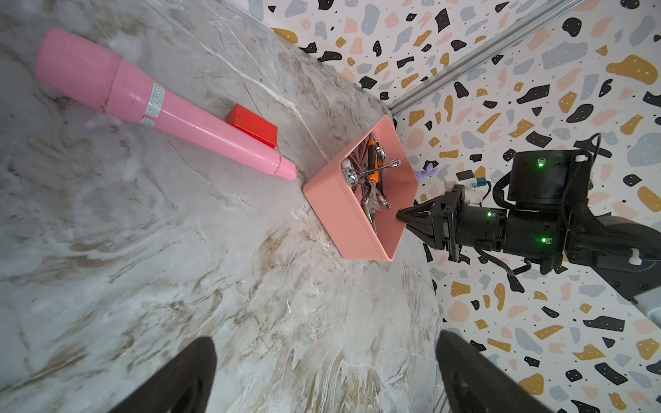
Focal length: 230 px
Query: If the gripper moves 490 millimetres in the direction it points, is it still short of the storage box at x=334, y=201, or not?
a: No
b: Yes
Result: a
Query: teleop check: sideways distance from claw to the storage box at x=334, y=201?
Result: right: 10 millimetres
